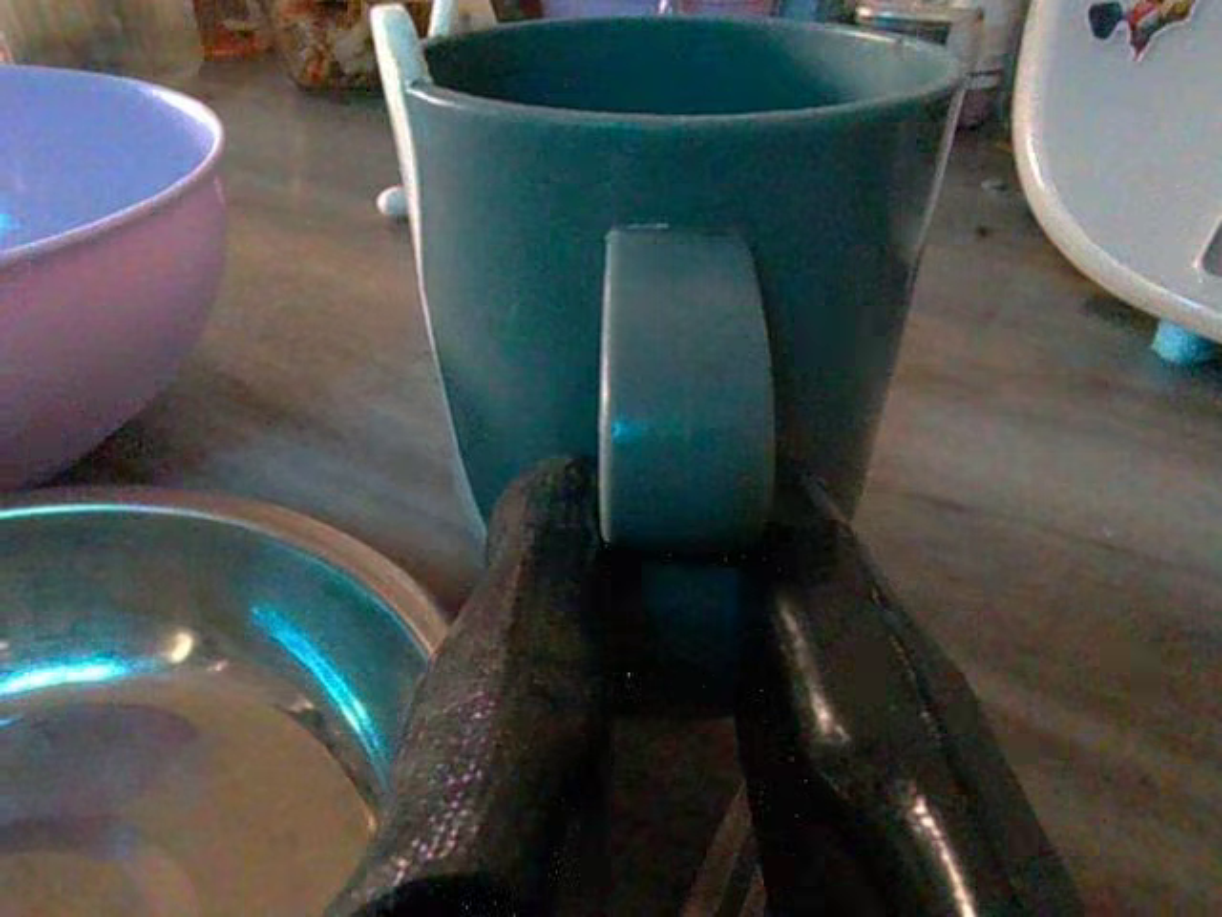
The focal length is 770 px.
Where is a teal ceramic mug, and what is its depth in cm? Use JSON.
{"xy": [673, 211], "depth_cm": 8.6}
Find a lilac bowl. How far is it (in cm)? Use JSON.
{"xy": [104, 300], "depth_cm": 14.2}
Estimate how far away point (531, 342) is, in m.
0.099
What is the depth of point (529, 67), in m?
0.141
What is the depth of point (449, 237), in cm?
10.1
